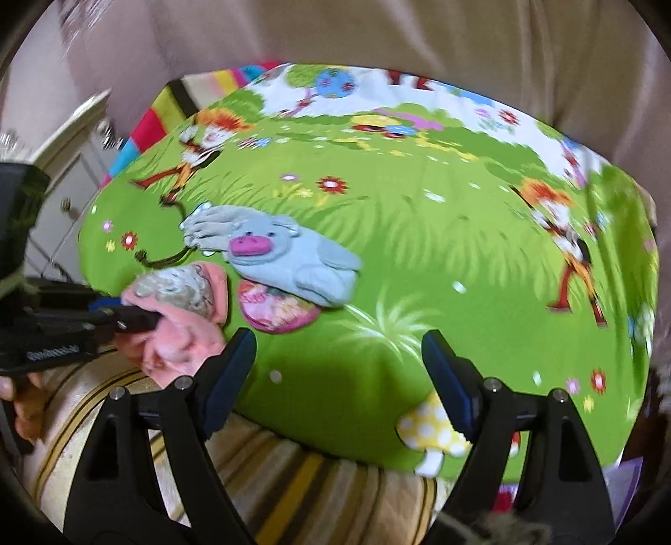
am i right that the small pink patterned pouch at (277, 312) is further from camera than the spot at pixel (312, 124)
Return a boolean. False
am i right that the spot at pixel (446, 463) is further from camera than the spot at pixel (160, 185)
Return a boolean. False
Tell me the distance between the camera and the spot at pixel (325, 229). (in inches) Maybe 10.5 in.
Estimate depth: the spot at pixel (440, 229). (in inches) Close to 10.3 in.
